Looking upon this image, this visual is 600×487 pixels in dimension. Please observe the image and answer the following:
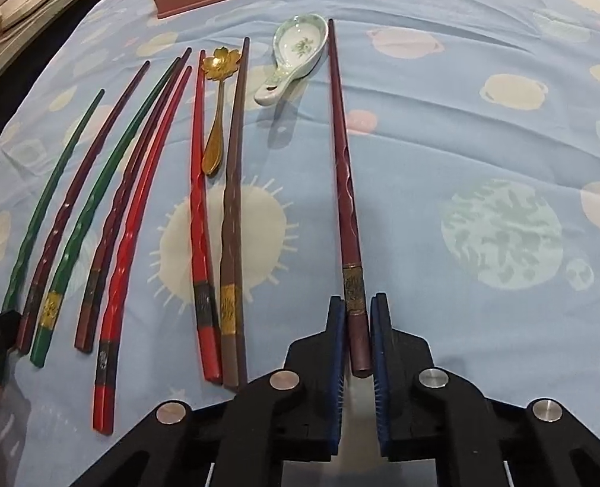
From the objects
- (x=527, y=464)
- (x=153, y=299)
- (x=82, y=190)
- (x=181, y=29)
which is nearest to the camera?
(x=527, y=464)

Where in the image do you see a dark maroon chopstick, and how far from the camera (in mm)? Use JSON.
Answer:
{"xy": [341, 175], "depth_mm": 160}

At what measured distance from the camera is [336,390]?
0.080m

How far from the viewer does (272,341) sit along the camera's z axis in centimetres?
13.0

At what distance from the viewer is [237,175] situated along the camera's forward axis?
0.560ft

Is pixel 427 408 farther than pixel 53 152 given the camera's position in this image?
No

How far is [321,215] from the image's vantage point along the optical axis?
0.498 ft

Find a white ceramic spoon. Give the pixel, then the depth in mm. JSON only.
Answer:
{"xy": [295, 54], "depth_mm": 217}

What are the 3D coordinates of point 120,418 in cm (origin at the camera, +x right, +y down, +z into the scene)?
(-7.6, 7.1, 12.5)

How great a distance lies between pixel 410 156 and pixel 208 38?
0.712 ft

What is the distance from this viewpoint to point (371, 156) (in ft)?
0.534

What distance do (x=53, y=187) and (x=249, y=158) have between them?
0.151 meters

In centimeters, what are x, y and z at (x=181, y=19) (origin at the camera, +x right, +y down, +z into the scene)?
(-13.1, -22.3, 31.2)

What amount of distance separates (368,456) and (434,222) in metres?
0.091

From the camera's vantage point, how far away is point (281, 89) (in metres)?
0.158

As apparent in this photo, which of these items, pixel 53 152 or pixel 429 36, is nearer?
pixel 429 36

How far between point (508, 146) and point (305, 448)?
154mm

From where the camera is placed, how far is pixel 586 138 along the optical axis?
0.140 meters

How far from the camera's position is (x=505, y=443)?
60 millimetres
